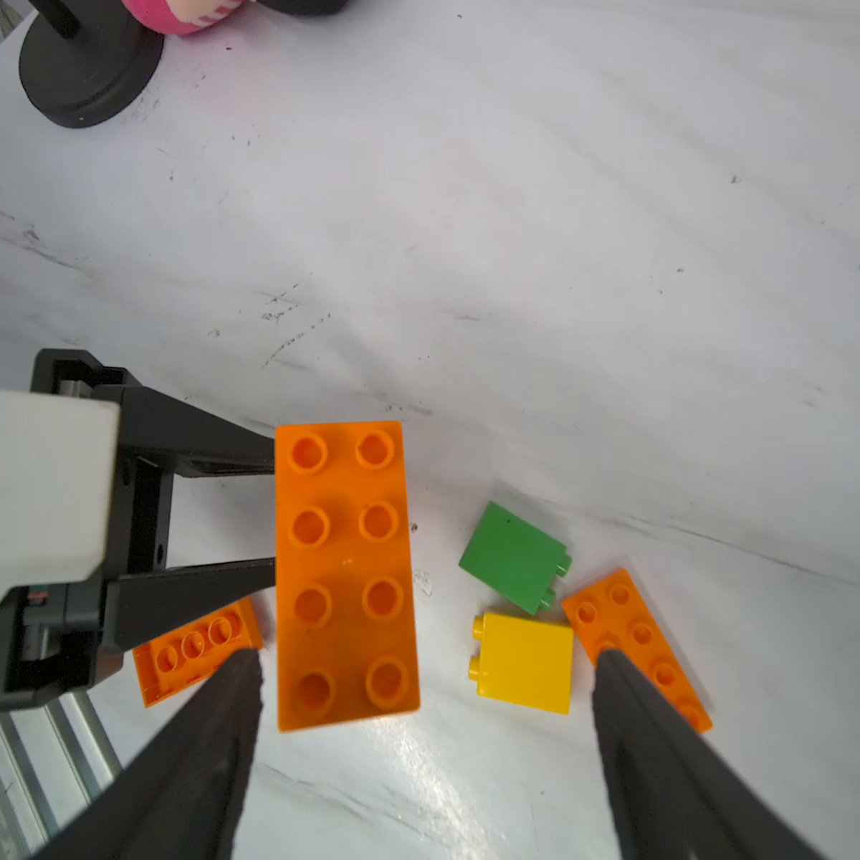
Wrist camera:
Prompt: Is the loose yellow brick located at x=524, y=662 at a distance of less than 230 millimetres from the tips of the gripper fingers?
a) No
b) Yes
Response: b

Prompt: How far is the green brick located at x=513, y=553 in front of your fingers, counting only the direction they point?
a) 103 millimetres
b) 61 millimetres
Response: a

Prompt: Need to know: does aligning with the orange top brick located at x=345, y=572 require a leftward move of the jaws?
a) No
b) Yes
Response: b

Prompt: Give the straight-line distance between the loose orange brick located at x=625, y=618 and the tool tip.
a) 142 millimetres
b) 79 millimetres
Response: a

